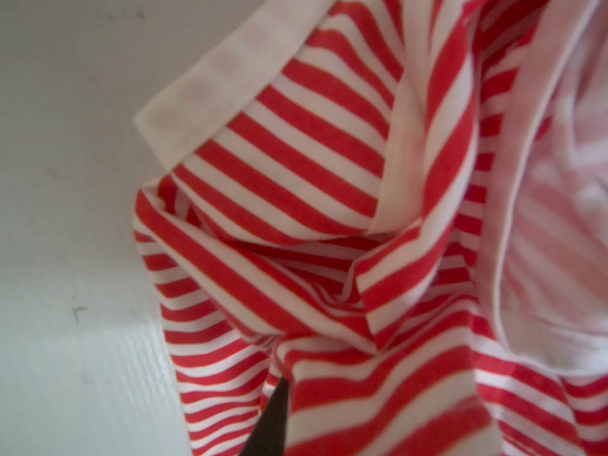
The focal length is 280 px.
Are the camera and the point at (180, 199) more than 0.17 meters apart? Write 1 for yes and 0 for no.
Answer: 0
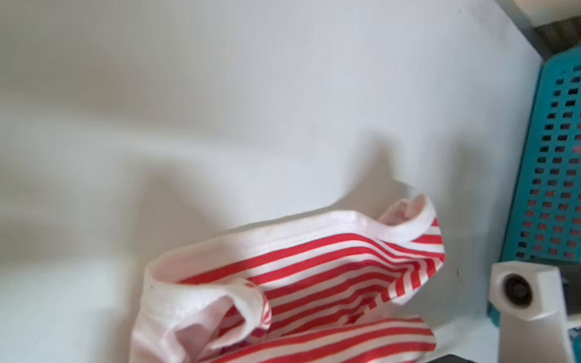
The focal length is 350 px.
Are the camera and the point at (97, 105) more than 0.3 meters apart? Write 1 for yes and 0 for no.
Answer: 0
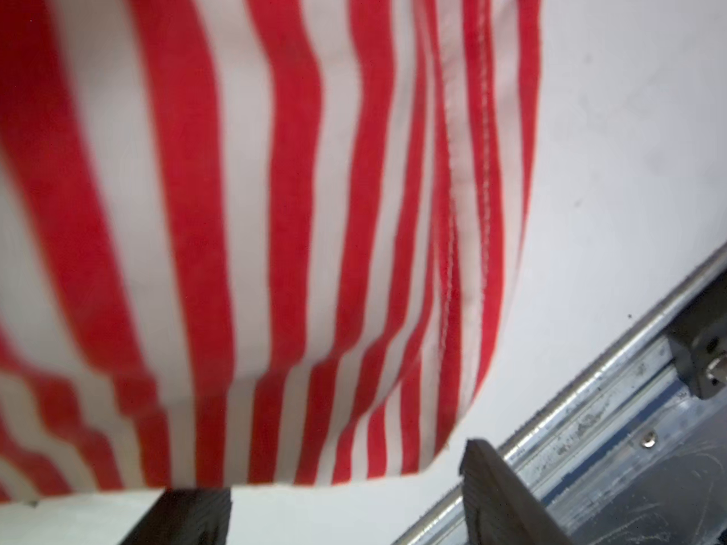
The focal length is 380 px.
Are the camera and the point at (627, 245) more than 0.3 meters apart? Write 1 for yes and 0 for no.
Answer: 0
